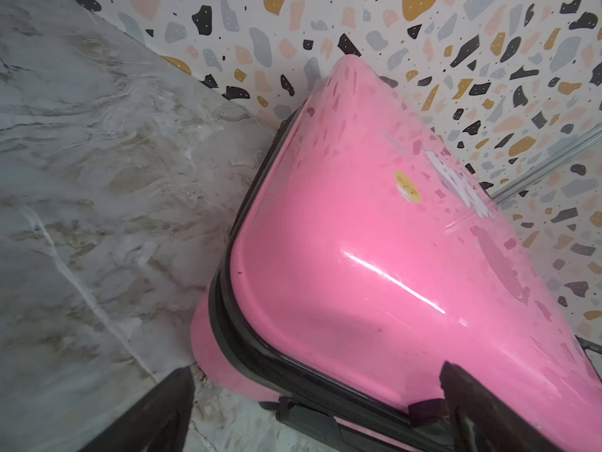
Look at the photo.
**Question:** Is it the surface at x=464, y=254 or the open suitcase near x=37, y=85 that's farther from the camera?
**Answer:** The camera can't see the open suitcase from here.

